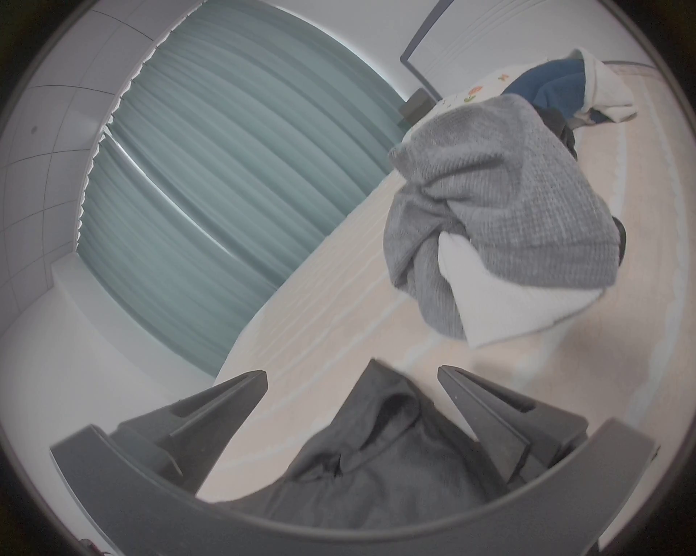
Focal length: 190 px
depth from camera for point column 396, row 221
A) 7.8 in
B) 5.2 in
C) 11.9 in
A)
which one is more distant point column 331, row 240 or point column 262, row 428
A) point column 262, row 428
B) point column 331, row 240
B)
From where this photo was taken, how far away is point column 429, row 281?
A) 3.5 in
B) 2.0 in
C) 6.2 in
C)
For this image, is the camera closer to point column 374, row 264 or not, when compared with point column 254, row 253?
A) Yes
B) No
A)
Work out how far point column 518, row 267 is from the camera's viewpoint.
A) 0.5 in
B) 1.7 in
C) 0.9 in
D) 3.0 in
D)
how far away is point column 331, row 240 from point column 429, row 281
A) 28.5 in
B) 15.3 in
A)
